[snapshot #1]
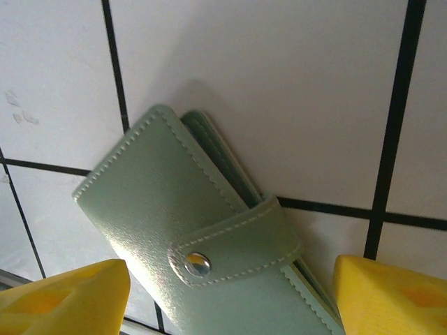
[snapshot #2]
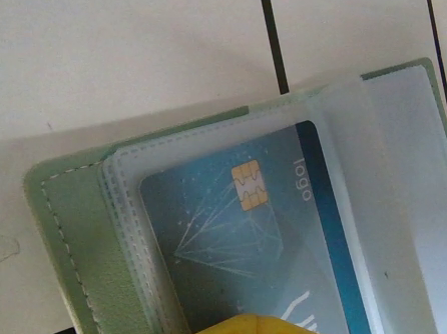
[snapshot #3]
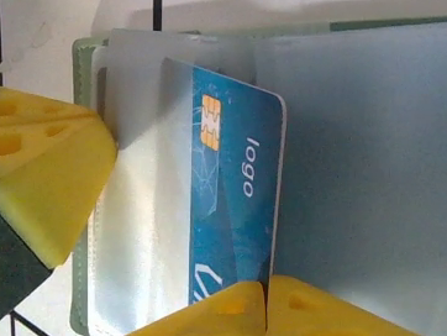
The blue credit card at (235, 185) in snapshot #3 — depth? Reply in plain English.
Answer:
Looks like 10.0 cm.
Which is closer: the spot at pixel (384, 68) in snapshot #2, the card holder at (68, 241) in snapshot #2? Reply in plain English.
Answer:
That's the card holder at (68, 241) in snapshot #2.
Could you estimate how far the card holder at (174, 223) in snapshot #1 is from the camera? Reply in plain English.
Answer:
Depth: 10.3 cm.
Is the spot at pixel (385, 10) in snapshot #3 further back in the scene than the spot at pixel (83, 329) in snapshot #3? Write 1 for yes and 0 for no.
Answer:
0
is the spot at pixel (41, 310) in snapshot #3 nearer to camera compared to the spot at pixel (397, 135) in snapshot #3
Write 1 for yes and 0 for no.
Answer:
0
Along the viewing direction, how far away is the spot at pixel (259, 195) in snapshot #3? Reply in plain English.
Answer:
Roughly 9.5 cm from the viewpoint.
